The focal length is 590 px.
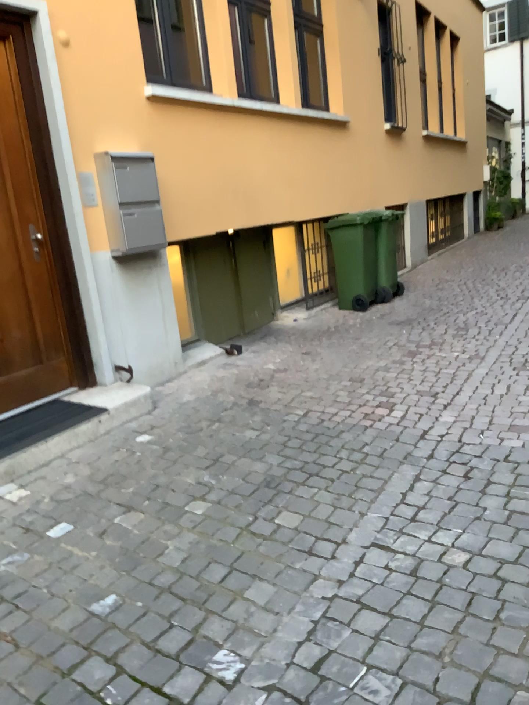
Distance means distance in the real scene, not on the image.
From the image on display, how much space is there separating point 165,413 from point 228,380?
74 cm

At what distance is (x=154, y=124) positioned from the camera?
4.35 meters

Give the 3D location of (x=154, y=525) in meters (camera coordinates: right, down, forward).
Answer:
(-0.48, 0.79, 2.56)

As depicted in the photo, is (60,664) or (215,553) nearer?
(60,664)

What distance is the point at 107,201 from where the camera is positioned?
3.96 metres

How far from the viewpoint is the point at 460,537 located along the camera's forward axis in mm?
2285

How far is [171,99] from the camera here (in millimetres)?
4434

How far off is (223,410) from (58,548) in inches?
62.9

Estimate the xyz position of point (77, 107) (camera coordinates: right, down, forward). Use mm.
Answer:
(-1195, -1525, 3766)

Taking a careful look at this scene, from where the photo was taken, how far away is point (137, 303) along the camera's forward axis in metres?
4.26

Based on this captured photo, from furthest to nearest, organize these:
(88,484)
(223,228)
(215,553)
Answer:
(223,228)
(88,484)
(215,553)

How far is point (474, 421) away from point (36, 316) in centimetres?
273

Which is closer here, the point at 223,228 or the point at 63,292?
the point at 63,292

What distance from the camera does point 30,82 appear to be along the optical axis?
355cm

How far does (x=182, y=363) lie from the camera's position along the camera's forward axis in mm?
4902

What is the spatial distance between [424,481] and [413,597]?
857 millimetres

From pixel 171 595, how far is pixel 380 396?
2.21 m

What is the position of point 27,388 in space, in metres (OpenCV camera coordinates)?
(-1.47, 0.27, 3.66)

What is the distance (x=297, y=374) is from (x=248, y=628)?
8.84 ft

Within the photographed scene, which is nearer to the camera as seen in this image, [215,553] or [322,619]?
[322,619]

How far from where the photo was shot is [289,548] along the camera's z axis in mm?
2342

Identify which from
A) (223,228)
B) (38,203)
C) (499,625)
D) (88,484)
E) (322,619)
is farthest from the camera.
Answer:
(223,228)

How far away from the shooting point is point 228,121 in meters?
4.95
